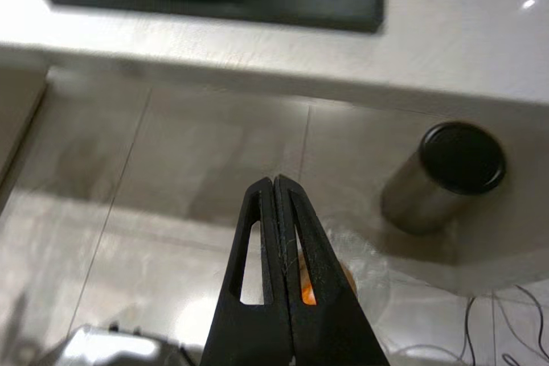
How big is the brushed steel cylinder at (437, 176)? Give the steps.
Physical size ≈ 37.0 cm
Endpoints: (382, 216), (493, 137)
Apparent size = √((493 - 382)² + (216 - 137)²) = 136 px
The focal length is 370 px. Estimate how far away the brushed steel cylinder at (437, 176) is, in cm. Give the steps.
Distance from the camera = focal length × physical size / apparent size = 370 × 37.0 / 136 = 100.7 cm
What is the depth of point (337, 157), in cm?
125.3
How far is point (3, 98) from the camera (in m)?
1.157
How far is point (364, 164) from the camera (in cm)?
123.8
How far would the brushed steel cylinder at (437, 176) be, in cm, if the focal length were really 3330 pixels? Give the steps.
Distance from the camera = focal length × physical size / apparent size = 3330 × 37.0 / 136 = 906.0 cm
